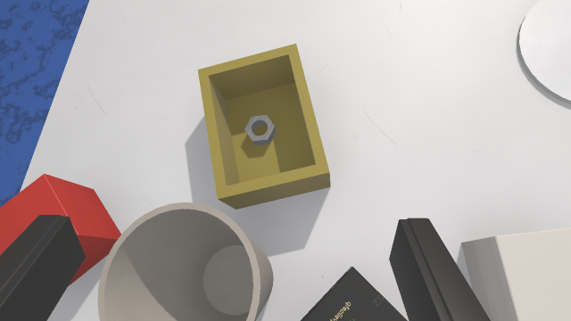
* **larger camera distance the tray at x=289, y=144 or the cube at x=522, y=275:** the tray
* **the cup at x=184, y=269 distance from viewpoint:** 21.7 centimeters
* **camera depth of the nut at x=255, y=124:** 26.3 centimeters
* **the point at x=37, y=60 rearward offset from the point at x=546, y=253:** 123.1 centimeters
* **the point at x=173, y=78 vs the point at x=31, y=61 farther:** the point at x=31, y=61
